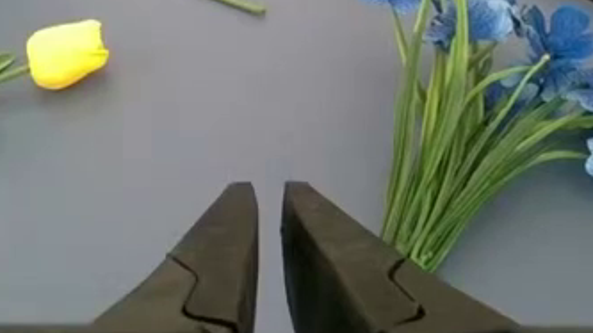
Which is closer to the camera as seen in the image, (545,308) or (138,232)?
(545,308)

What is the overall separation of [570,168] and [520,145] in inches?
1.33

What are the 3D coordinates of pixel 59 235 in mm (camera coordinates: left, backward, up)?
(107, -251, -31)

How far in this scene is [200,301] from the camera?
0.063 m

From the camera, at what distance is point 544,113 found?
10.28 inches

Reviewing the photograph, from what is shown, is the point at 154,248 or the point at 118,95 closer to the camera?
the point at 154,248

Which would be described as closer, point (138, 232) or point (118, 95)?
point (138, 232)

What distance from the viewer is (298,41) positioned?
350mm

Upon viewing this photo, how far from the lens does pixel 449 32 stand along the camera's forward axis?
270mm

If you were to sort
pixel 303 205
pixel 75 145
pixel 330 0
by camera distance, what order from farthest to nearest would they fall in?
pixel 330 0 > pixel 75 145 > pixel 303 205

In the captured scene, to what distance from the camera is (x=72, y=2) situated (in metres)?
0.405

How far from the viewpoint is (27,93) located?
0.328 meters

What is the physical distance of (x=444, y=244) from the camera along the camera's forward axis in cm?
23.6

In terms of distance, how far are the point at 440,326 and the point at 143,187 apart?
226 mm

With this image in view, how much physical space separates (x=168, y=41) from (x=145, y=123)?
8.0 cm

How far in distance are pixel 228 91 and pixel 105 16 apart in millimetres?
134

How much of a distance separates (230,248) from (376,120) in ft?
0.746

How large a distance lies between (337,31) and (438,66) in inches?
3.95

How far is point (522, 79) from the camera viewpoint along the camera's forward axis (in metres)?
0.270

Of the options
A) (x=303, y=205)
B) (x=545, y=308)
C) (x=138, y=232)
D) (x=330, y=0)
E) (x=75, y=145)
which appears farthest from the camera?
(x=330, y=0)

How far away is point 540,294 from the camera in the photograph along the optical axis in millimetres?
226

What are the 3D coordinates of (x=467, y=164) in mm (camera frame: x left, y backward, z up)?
(-68, -246, 1)

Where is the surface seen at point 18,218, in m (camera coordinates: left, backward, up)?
(0.131, -0.259, -0.025)
